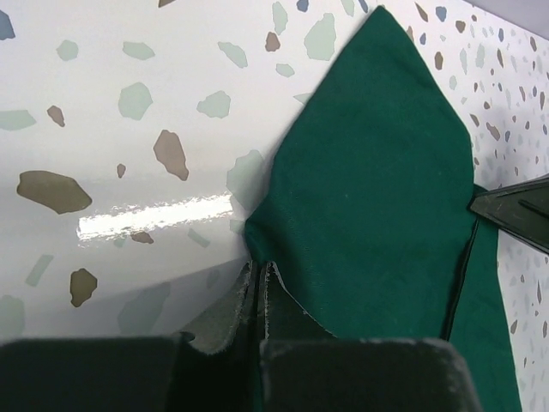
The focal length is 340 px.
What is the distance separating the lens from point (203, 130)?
0.466 ft

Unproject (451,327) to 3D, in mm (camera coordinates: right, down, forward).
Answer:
(125, 87, 242)

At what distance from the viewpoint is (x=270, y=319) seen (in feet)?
0.269

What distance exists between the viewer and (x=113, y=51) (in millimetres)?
122

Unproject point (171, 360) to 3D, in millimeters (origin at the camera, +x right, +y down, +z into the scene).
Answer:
(-10, 15, 32)

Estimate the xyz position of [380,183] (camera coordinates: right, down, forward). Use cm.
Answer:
(6.2, -1.6, 20.7)

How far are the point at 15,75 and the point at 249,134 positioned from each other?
0.086 m

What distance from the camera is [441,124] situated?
0.250m

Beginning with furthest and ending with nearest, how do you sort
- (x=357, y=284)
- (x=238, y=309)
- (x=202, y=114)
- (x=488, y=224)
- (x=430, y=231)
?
(x=488, y=224), (x=430, y=231), (x=357, y=284), (x=202, y=114), (x=238, y=309)

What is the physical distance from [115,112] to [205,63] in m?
0.045

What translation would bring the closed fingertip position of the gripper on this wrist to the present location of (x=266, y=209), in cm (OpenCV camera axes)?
(0.2, -2.4, 0.6)

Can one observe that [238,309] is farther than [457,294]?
No

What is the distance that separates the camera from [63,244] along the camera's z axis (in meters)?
0.111

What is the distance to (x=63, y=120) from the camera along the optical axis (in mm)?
112

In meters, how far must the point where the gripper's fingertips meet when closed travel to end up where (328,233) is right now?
0.047

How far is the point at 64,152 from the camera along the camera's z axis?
0.112 meters

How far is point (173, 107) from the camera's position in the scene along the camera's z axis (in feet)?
0.442

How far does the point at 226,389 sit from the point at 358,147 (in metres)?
0.167

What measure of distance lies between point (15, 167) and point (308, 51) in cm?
14.4

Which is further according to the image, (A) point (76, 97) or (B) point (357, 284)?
(B) point (357, 284)

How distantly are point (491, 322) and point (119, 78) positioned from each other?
31.4 cm

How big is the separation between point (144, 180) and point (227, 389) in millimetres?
95

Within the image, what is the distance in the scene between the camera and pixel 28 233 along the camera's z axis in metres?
0.105

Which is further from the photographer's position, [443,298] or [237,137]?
[443,298]

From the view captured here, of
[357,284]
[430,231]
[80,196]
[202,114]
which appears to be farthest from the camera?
[430,231]

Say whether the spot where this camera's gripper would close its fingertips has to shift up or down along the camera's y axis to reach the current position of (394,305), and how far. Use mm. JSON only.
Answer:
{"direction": "down", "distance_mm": 36}

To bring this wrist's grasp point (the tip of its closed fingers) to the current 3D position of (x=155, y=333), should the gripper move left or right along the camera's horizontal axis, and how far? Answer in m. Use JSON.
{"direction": "left", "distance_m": 0.040}
